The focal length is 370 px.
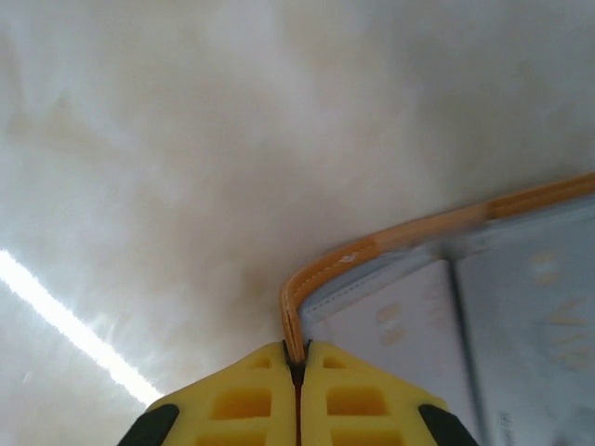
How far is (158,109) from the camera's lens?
102mm

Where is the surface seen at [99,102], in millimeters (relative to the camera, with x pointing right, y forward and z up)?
(-54, 99, 34)

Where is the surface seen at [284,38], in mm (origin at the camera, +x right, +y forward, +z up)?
(-4, 106, 55)

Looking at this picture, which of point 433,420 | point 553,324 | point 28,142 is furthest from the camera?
point 553,324

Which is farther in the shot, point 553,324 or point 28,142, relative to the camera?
point 553,324

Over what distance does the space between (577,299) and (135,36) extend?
157 mm

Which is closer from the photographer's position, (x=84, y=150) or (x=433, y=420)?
(x=433, y=420)

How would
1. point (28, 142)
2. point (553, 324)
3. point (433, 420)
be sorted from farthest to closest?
point (553, 324), point (28, 142), point (433, 420)

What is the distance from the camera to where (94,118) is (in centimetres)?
10.0

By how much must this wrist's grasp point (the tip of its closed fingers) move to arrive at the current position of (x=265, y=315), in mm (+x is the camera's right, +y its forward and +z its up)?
(-11, 24, 7)

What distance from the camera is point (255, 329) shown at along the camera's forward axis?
118mm

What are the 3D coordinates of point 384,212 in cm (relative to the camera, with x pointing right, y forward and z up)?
(2.8, 12.0, 0.5)

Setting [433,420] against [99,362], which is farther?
[99,362]

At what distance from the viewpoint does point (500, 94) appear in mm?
121

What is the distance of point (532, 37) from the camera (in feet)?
0.395

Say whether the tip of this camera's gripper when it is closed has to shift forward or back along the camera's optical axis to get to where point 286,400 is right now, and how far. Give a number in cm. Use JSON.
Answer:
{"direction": "back", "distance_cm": 2.8}

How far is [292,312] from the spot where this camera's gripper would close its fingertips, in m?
0.015

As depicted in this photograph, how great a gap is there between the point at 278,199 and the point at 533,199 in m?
0.085

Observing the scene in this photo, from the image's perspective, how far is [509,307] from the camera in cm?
11.7

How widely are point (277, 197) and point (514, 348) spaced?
0.300ft

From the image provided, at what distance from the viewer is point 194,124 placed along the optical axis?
0.344ft

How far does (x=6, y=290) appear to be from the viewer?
102 mm

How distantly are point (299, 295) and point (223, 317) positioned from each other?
27 millimetres

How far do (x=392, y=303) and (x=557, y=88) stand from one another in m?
0.095

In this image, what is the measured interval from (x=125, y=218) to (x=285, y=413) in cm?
7.3

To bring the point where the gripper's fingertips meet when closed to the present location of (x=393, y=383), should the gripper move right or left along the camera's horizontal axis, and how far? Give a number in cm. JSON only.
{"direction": "right", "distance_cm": 1.8}

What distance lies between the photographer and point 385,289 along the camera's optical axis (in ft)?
0.367
